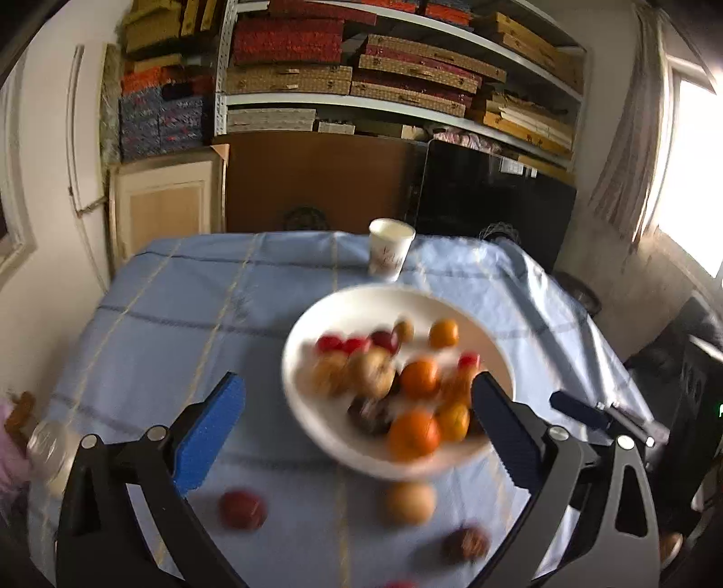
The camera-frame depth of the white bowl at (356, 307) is 362 millimeters.
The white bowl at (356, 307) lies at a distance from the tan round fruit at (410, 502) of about 245 millimeters.
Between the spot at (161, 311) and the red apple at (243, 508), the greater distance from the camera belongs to the spot at (161, 311).
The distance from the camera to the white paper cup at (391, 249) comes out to 417 millimeters.
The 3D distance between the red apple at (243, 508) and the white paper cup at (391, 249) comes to 377 millimeters.
